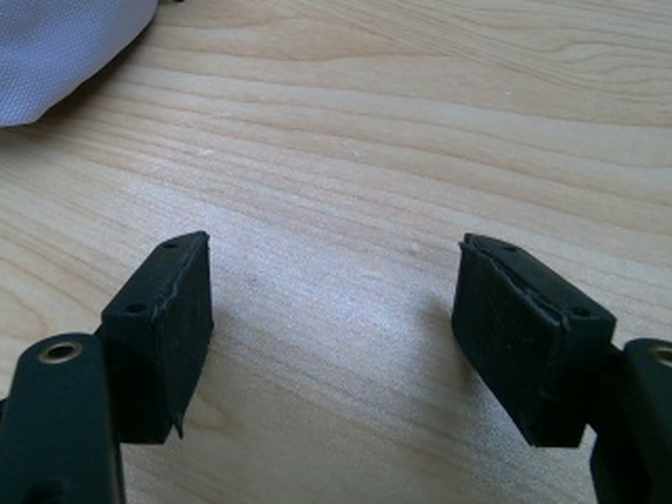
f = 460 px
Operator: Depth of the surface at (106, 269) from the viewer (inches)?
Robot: Approx. 4.3 in.
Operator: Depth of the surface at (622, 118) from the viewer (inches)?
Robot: Approx. 5.8 in.
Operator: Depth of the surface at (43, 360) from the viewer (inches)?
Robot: Approx. 2.3 in.
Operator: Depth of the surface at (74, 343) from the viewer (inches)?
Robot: Approx. 2.4 in.
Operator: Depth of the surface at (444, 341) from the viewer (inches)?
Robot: Approx. 4.3 in.
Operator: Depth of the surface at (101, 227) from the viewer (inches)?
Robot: Approx. 4.6 in.
